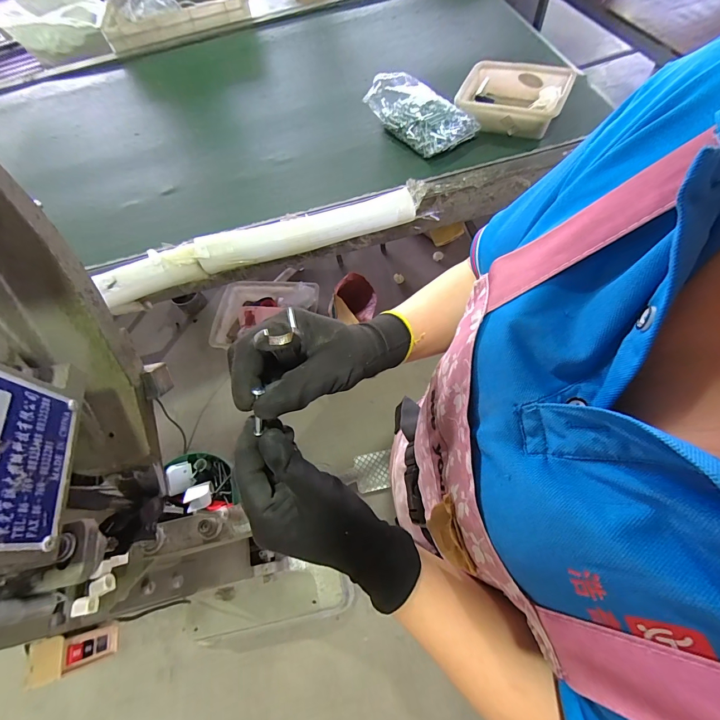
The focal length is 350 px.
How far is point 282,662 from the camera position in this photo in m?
1.135

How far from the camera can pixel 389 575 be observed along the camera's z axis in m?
0.251

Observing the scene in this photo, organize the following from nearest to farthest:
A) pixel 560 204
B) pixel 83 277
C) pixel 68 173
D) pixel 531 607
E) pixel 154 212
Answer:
1. pixel 531 607
2. pixel 83 277
3. pixel 560 204
4. pixel 154 212
5. pixel 68 173

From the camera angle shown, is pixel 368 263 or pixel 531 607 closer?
pixel 531 607

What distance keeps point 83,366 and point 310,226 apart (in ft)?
2.087

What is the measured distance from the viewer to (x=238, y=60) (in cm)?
119.4

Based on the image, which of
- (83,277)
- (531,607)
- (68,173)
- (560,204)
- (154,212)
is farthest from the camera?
(68,173)

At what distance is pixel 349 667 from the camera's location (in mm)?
1115

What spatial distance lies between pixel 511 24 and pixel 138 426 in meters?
1.484

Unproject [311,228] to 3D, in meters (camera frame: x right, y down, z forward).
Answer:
(-0.107, -0.289, 0.769)

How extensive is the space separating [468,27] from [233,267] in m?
1.082

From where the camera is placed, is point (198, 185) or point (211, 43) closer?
point (198, 185)

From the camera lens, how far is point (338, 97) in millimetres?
1051

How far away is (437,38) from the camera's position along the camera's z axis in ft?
3.573

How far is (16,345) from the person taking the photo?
189mm

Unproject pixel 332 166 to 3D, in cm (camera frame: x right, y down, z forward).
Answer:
(-7.1, -49.5, 89.3)

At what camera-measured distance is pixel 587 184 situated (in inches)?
8.23

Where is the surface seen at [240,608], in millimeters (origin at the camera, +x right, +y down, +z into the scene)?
(-393, 817, 1147)

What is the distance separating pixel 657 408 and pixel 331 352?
0.183m

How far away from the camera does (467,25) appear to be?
109.5cm

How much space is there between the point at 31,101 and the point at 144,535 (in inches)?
69.39

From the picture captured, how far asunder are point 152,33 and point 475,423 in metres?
1.922

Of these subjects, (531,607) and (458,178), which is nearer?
(531,607)
